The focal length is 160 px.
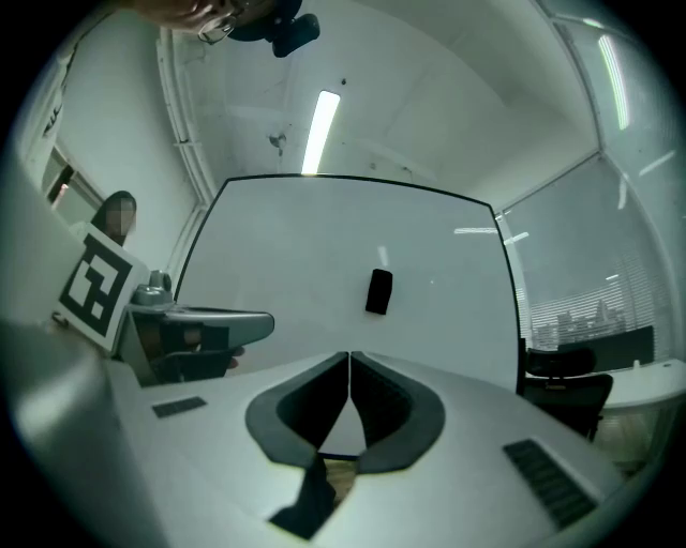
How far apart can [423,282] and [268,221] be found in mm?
508

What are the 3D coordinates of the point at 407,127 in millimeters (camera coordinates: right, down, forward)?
(842, -1925, 1649)

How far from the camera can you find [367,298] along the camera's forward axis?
40.6 centimetres

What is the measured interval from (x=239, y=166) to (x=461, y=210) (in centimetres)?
334.9

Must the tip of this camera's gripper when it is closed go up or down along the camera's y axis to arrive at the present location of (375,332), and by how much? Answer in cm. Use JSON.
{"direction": "down", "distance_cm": 9.5}

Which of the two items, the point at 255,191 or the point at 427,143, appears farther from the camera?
the point at 427,143

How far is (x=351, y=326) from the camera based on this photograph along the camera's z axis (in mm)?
383

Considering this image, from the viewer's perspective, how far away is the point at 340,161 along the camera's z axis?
7.461 feet

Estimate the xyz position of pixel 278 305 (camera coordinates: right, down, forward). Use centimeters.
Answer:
(-17.1, 8.7, 39.6)

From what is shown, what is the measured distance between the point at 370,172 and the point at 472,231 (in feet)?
7.997

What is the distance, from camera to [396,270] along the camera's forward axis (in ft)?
1.426

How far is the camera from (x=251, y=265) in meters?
0.430

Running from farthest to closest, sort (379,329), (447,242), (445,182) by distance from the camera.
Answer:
(445,182)
(447,242)
(379,329)

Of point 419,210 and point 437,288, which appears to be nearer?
point 437,288

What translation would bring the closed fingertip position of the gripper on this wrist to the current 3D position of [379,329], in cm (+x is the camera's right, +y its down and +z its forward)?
(9.4, 8.8, 27.6)

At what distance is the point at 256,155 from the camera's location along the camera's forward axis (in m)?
2.123

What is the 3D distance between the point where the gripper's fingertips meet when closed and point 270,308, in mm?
343

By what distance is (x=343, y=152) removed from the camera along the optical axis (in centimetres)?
213.5

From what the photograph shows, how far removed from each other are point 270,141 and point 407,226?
1.718 metres

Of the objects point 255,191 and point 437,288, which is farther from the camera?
point 255,191

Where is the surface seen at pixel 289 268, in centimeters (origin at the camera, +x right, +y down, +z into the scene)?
(-14.9, -1.1, 43.0)

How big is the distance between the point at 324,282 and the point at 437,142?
2.639 m

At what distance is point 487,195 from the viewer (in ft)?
4.693

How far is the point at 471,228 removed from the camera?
19.54 inches

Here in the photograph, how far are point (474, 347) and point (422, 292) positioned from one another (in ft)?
0.749

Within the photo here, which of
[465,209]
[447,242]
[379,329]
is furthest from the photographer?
[465,209]

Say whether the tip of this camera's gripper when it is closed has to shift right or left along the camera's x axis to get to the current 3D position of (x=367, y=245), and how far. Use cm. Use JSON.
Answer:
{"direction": "right", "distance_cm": 7.2}
